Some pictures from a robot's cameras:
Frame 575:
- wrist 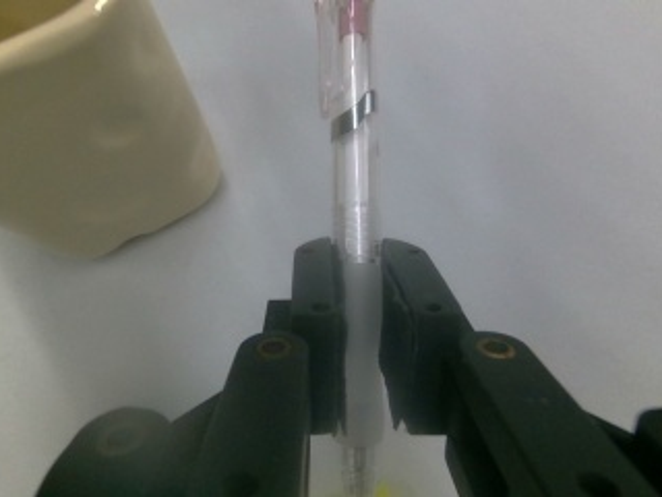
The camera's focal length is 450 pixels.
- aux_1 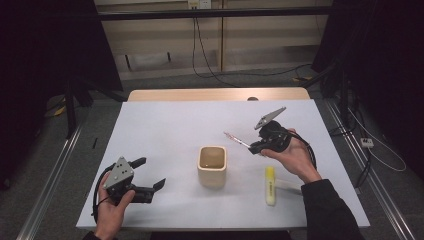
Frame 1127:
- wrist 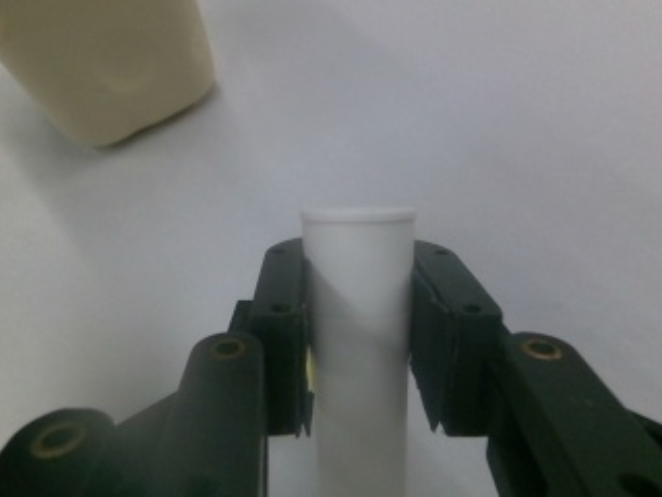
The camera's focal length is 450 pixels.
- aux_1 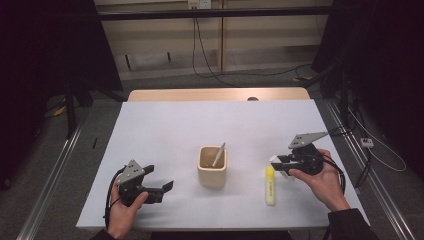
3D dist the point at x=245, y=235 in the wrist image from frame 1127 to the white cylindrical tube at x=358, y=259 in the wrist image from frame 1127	116 mm.
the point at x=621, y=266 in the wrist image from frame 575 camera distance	191 mm.
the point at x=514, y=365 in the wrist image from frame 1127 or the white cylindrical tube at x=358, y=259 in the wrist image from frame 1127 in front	The point at x=514, y=365 in the wrist image from frame 1127.
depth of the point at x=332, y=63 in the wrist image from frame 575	91 mm.
